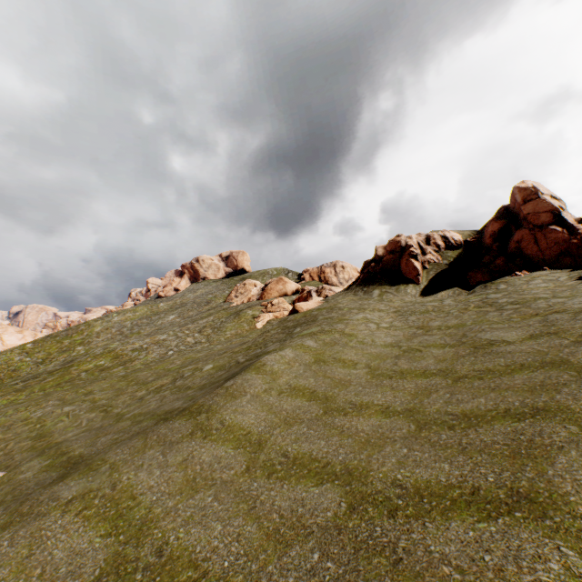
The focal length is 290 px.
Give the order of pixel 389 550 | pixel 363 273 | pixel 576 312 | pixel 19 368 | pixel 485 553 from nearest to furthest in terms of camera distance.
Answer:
pixel 485 553 < pixel 389 550 < pixel 576 312 < pixel 363 273 < pixel 19 368

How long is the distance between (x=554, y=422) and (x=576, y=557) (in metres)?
3.39

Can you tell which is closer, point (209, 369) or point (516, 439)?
point (516, 439)

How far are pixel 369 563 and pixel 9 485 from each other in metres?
13.2

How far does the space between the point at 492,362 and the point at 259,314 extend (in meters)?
41.3

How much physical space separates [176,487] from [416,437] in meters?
5.75

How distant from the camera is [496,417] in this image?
6.60 m

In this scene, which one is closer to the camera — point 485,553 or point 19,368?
point 485,553

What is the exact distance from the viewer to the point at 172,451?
8367 mm

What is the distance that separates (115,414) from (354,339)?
14.7 m

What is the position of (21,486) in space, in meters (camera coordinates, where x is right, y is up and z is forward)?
(-9.01, -6.52, 9.73)

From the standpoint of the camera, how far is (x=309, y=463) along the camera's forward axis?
6.81 metres

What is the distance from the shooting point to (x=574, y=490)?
396 centimetres

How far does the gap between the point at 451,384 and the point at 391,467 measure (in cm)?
470

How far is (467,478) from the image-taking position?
4922mm

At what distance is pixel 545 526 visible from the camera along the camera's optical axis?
140 inches

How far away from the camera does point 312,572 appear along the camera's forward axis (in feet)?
12.9

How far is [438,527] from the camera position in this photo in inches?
159

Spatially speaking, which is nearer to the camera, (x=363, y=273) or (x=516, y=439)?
(x=516, y=439)

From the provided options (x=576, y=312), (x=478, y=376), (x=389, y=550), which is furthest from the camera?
(x=576, y=312)

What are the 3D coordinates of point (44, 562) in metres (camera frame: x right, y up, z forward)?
(-4.57, -5.03, 5.39)

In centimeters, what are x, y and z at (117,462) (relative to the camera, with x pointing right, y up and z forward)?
(-502, -497, 844)

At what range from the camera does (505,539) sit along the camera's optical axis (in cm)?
355
